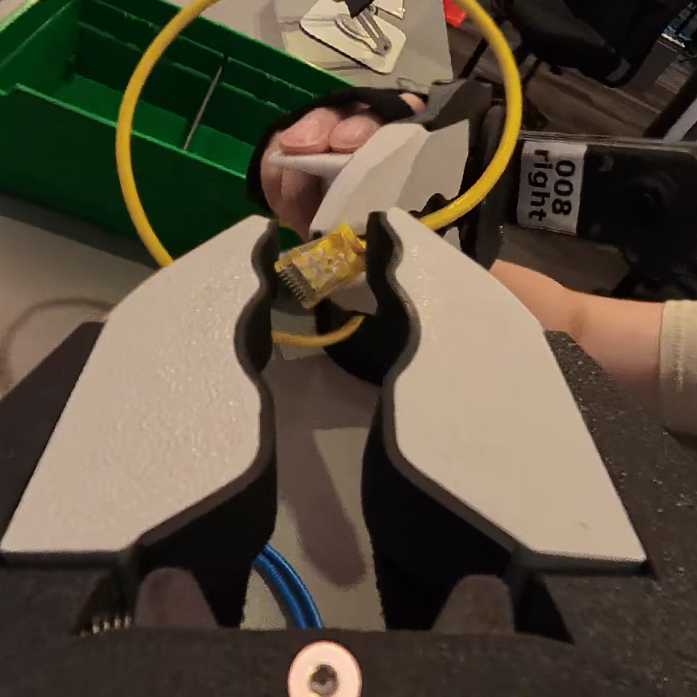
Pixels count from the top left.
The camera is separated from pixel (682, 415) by 0.473 meters.
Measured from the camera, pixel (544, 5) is 2.223 meters away.
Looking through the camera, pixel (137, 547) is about 0.066 meters away.
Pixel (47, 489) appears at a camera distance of 0.070 meters.
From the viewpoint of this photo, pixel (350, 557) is 0.392 meters away.
